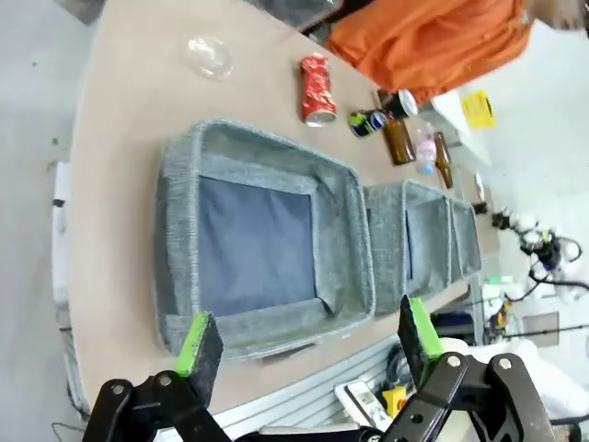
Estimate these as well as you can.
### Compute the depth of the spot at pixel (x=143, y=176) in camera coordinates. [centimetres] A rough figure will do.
32 centimetres

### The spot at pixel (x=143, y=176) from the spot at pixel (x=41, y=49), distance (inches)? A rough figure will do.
36 inches

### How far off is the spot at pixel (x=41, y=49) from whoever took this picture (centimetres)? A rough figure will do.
73 centimetres

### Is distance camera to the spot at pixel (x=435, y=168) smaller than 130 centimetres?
yes

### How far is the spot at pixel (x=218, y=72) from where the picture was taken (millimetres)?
415 millimetres

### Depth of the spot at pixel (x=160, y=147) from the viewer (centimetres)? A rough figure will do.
34 centimetres

